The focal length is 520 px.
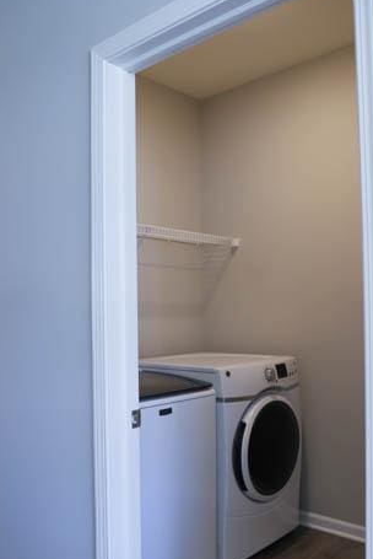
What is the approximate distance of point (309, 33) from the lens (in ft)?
8.40

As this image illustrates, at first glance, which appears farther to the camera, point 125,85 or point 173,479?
point 173,479

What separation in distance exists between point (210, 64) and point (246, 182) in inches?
26.8

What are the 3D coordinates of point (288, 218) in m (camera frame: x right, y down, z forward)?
(0.58, -0.35, 2.92)

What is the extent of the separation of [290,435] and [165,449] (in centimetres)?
82

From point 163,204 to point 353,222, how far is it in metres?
1.13

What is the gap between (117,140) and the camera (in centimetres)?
155

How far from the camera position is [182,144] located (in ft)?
10.8

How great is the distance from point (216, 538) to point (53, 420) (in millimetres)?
1056

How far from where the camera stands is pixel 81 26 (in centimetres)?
166

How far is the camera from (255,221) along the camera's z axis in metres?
3.07

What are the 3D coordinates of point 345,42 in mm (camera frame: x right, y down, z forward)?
(810, -1203, 2656)

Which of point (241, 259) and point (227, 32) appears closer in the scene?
point (227, 32)

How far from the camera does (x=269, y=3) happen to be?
4.10 ft

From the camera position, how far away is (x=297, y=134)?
290 centimetres

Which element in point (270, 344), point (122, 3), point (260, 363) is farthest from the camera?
point (270, 344)

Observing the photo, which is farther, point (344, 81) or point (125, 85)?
point (344, 81)

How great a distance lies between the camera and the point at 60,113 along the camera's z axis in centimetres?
171

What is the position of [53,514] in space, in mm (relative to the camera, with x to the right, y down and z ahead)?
(-439, 773, 1683)

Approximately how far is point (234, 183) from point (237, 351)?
3.38 feet

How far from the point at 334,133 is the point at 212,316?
4.25 ft

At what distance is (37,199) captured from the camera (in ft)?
5.87

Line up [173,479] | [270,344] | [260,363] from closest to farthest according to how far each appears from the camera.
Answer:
[173,479] < [260,363] < [270,344]
